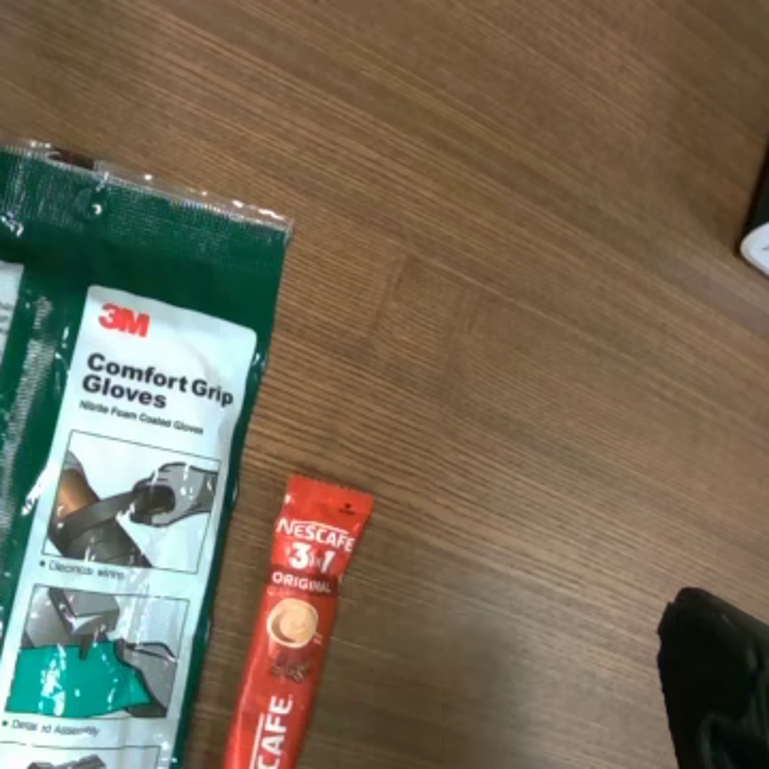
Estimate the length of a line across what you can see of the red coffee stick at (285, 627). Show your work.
Physical size ~ 2.8 cm
Edges: (256, 619), (328, 640)
Size in the image = sqrt((328 - 256)**2 + (640 - 619)**2) = 75 px
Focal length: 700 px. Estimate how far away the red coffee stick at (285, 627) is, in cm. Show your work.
Distance from the camera = focal length * physical size / size in the image = 700 * 2.8 / 75 = 26.1 cm
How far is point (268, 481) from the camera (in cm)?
25.1
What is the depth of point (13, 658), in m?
0.205
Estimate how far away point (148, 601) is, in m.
0.222
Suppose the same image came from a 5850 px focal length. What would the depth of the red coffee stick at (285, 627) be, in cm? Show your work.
Distance from the camera = focal length * physical size / size in the image = 5850 * 2.8 / 75 = 218.4 cm
